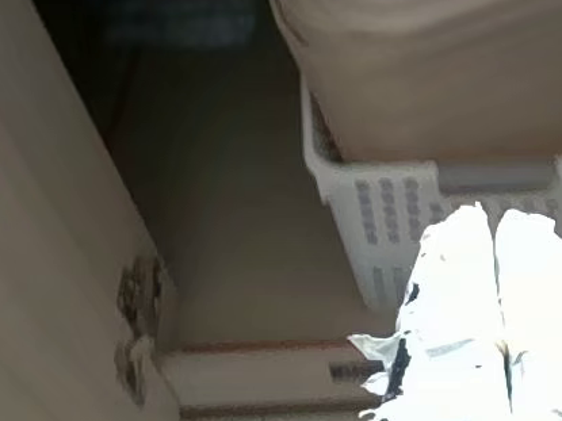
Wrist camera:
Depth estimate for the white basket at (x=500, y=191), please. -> 59.4 cm
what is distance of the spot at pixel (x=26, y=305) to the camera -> 52.6 cm
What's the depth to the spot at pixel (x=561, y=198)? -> 59.5 cm
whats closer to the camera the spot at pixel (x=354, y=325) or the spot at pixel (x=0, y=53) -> the spot at pixel (x=0, y=53)
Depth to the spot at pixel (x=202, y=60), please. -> 99.4 cm
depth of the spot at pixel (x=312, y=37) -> 55.0 cm
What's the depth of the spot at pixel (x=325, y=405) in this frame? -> 79.3 cm
